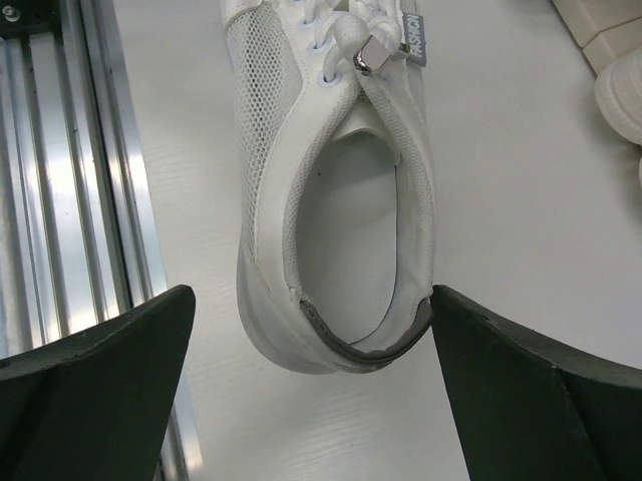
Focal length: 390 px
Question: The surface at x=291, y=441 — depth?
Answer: 30.4 cm

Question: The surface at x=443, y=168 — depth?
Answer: 35.2 cm

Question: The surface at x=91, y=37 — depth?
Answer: 36.9 cm

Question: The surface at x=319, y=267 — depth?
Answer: 16.3 cm

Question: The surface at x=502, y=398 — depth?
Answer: 9.3 cm

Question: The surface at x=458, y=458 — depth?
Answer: 30.4 cm

